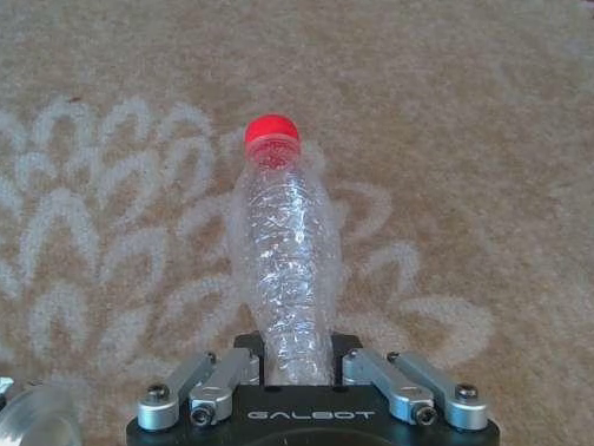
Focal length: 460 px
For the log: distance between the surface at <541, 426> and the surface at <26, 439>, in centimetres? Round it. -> 24
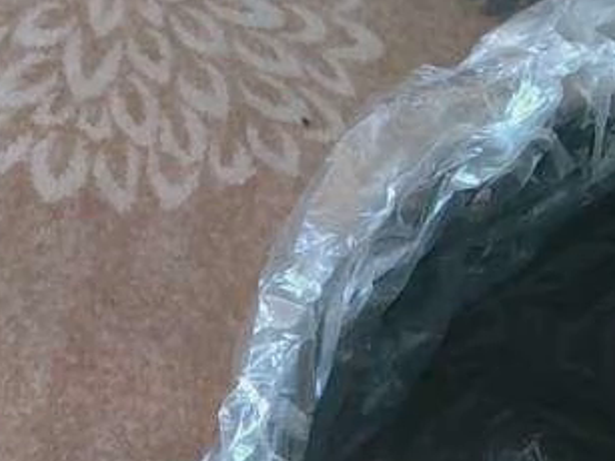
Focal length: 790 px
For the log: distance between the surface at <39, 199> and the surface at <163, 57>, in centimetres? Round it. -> 17
